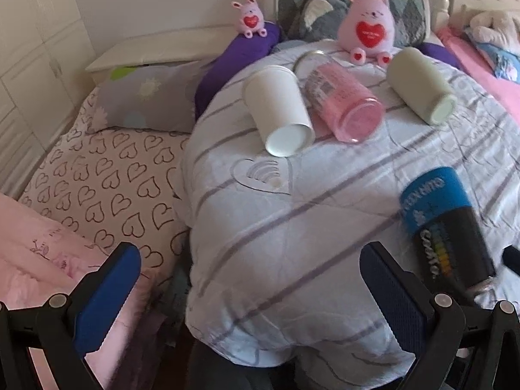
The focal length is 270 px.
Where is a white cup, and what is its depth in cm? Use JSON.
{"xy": [272, 93], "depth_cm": 28.3}
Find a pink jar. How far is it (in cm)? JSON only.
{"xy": [345, 105], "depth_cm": 26.5}
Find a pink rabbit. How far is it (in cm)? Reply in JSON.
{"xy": [367, 29], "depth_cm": 40.5}
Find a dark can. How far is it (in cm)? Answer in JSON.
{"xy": [439, 215], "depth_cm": 16.6}
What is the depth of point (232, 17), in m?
1.315
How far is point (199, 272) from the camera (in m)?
0.281
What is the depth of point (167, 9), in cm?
134.9
